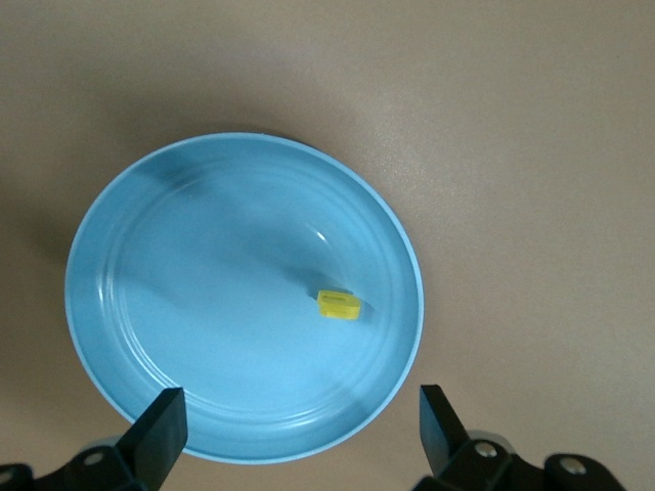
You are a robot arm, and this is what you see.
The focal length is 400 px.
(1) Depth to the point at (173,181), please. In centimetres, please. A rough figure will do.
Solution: 21 centimetres
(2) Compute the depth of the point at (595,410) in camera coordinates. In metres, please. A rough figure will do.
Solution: 0.27 metres
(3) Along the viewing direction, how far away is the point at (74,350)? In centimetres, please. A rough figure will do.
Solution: 25 centimetres
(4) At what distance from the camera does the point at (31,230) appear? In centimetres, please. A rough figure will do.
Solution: 23 centimetres
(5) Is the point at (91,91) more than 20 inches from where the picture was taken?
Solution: no
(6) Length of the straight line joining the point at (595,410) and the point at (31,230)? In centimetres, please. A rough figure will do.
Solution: 38 centimetres
